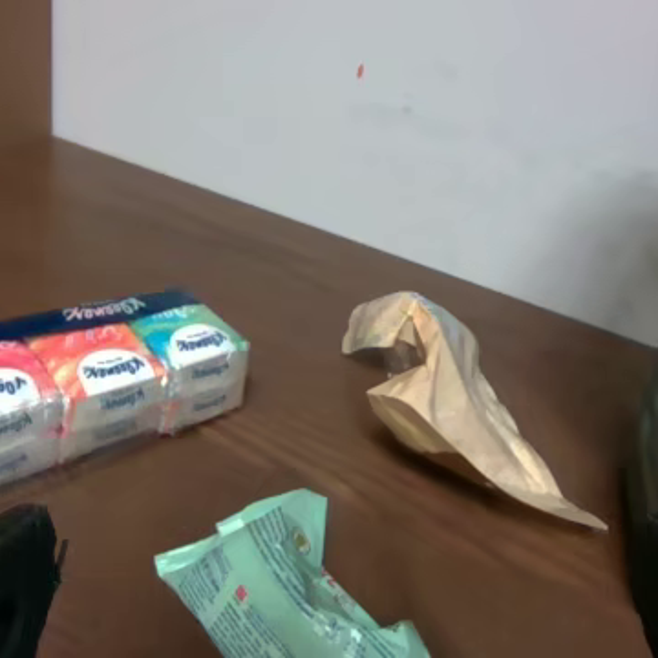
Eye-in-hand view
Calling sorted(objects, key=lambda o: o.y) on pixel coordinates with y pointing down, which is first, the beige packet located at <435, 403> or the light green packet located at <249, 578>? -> the beige packet
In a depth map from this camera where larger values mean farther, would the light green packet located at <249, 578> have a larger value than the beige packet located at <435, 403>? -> no
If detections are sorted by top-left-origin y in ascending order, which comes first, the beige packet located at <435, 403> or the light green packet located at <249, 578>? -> the beige packet
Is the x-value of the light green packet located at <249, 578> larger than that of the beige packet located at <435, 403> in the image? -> no
